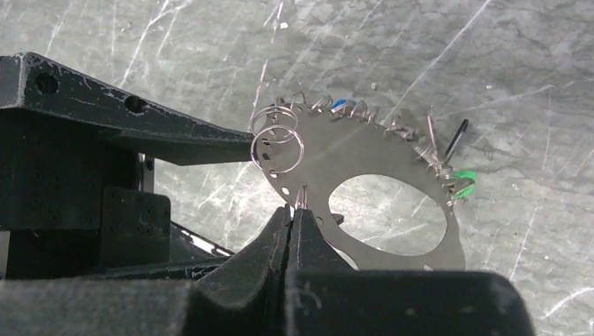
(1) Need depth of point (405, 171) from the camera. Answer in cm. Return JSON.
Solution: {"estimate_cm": 21.5}
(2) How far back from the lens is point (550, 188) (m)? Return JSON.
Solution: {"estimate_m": 0.311}
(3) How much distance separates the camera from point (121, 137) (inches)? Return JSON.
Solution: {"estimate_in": 6.3}
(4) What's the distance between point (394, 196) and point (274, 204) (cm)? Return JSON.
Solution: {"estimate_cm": 12.9}
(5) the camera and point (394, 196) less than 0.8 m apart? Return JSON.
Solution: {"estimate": true}
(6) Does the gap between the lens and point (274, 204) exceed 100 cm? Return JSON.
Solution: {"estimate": false}
